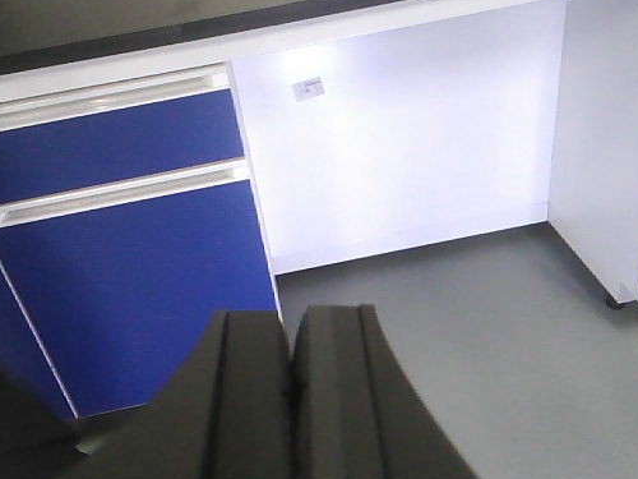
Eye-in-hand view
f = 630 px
1. depth of the blue cabinet fronts at (x=116, y=244)
Options: 0.926 meters | 1.936 meters | 0.442 meters
0.926 meters
2. Which of these two is further from the camera: the spot at (x=303, y=401), the spot at (x=408, y=357)?
Options: the spot at (x=303, y=401) | the spot at (x=408, y=357)
the spot at (x=408, y=357)
3. Roughly how far is the grey floor at (x=511, y=348) from the blue cabinet fronts at (x=116, y=244) in the actual scene?
Options: 0.368 meters | 0.761 meters
0.761 meters
4. Give the depth of the spot at (x=163, y=146) relative to the camera.
Options: 0.851 meters | 0.422 meters
0.851 meters
5. Measured from the camera, is the spot at (x=93, y=38) farther than the spot at (x=296, y=184)?
Options: No | Yes
No
